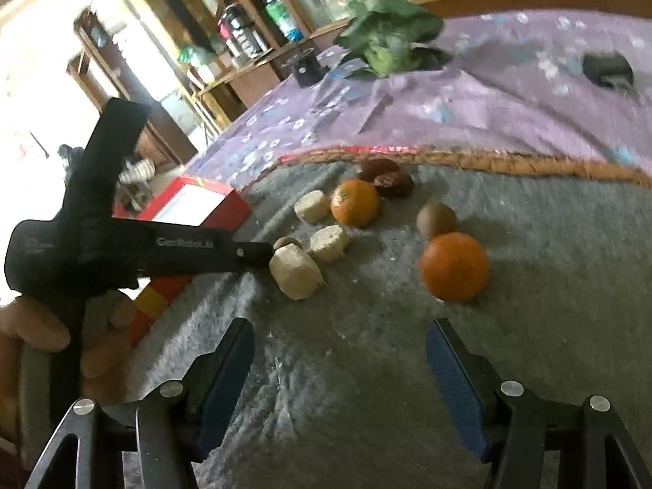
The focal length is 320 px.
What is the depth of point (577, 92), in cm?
21.6
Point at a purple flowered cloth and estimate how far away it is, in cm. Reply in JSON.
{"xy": [513, 89], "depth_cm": 26.4}
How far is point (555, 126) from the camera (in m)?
0.191
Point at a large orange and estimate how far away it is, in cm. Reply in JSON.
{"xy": [455, 261], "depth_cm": 13.9}
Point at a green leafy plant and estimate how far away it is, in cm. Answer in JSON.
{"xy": [388, 32], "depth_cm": 34.1}
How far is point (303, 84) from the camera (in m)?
0.570
